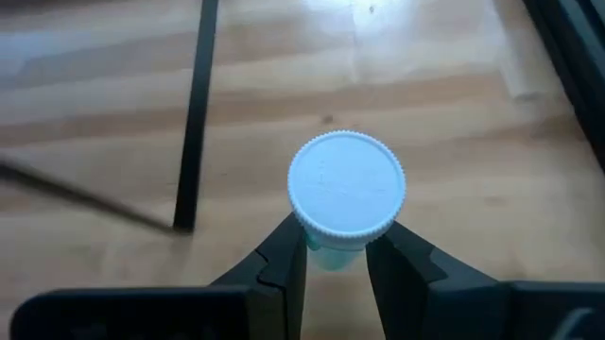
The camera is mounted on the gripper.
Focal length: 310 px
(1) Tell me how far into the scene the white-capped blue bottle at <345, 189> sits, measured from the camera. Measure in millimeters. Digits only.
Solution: 66
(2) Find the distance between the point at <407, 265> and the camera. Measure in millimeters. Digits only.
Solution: 67
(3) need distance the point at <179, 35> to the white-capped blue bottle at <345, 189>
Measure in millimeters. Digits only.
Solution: 199
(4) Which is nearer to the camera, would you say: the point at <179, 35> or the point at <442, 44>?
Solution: point at <442, 44>
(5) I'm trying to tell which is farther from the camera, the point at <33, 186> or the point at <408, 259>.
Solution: point at <33, 186>
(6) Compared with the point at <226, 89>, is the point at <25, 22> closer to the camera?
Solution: No
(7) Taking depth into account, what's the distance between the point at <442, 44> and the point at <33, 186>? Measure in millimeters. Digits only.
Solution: 252
